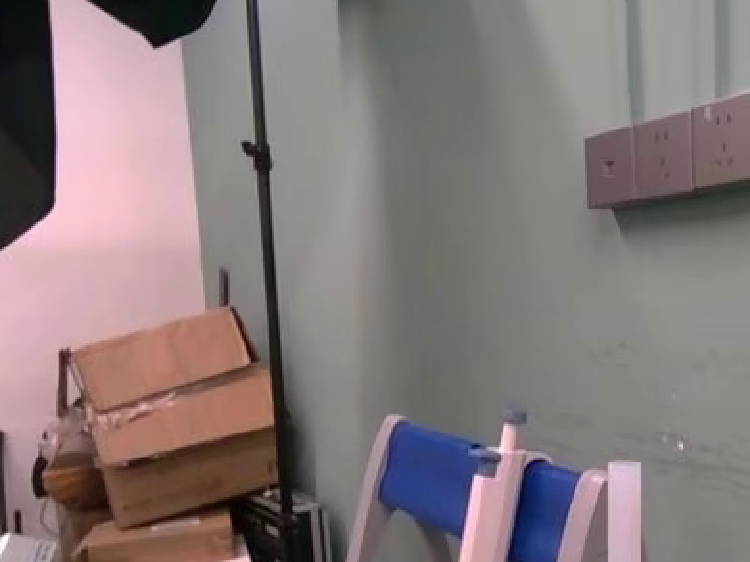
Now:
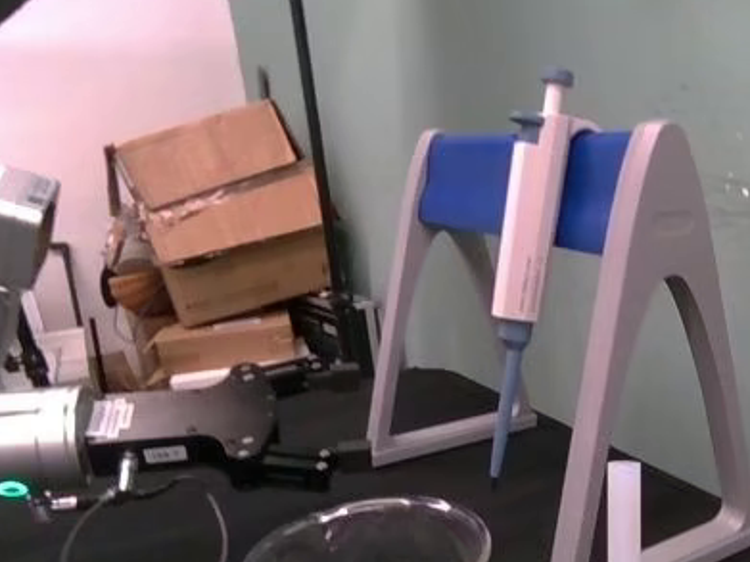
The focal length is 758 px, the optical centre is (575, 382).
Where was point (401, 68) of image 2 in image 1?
[361, 291]
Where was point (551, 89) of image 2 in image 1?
[507, 427]
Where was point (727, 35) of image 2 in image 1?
[661, 309]
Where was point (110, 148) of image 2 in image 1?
[65, 352]
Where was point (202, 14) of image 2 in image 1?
[169, 217]
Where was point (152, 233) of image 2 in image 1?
[97, 434]
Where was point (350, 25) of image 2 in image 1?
[313, 246]
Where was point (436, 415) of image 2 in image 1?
out of view
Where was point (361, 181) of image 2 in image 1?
[314, 385]
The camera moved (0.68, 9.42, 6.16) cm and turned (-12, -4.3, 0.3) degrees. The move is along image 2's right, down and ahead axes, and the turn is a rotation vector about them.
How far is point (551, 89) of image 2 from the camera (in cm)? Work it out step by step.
Match in image 1: (507, 427)
Lens distortion: small
Corrected for the turn = (507, 427) rotated by (12, 4.3, -0.3) degrees = (564, 268)
Disparity in y = 268 - 89 = 179 px
Pixels from centre = 268 - 382 = -114 px
Depth = (focal length * move down - pixels from centre * move ahead) / disparity = (758 * 9.42 - (-114) * 6.16) / 179 = (7140.36 - (-702.24)) / 179 = 7842.6 / 179 = 43.8 cm
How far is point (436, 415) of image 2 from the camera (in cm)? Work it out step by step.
Match in image 1: out of view, so can't triangulate
Estimated depth ~ 77.0 cm
